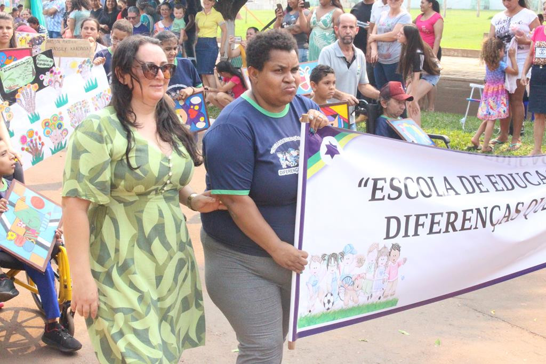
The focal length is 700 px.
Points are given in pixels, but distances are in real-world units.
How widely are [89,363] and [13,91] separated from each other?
147 inches

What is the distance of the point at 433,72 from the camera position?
31.7 ft

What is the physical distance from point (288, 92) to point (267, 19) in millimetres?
39581

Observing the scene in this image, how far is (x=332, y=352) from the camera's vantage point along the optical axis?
14.2 feet

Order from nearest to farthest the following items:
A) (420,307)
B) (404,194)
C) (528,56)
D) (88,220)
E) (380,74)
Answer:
(88,220)
(404,194)
(420,307)
(528,56)
(380,74)

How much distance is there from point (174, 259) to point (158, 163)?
423 millimetres

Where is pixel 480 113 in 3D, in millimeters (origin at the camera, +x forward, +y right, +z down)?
(9781, 2885, -948)

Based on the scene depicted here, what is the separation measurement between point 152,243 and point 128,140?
44cm

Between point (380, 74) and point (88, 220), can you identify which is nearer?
point (88, 220)

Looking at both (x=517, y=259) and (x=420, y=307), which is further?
(x=420, y=307)

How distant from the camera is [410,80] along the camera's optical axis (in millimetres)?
9602

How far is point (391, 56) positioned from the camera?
10.7 meters

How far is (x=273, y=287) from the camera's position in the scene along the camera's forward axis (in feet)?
10.0

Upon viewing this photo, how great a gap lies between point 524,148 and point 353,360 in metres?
6.36

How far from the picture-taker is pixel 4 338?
448 cm

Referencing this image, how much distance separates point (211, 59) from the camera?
1411cm

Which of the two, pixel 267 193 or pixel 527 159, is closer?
pixel 267 193

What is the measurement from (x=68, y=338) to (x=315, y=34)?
7.42m

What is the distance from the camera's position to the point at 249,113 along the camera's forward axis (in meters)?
2.91

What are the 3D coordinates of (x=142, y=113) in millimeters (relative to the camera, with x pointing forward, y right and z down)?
(2918, -543, -285)

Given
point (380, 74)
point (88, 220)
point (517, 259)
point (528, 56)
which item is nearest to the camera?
point (88, 220)

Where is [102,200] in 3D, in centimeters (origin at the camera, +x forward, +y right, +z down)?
(272, -66, 7)

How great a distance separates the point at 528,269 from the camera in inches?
157
